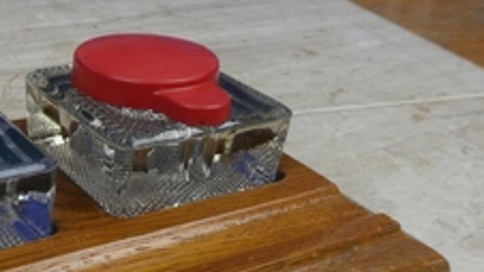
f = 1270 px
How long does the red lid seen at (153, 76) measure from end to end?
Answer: Approximately 5 cm.
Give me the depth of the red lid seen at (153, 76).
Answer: Approximately 41 cm.
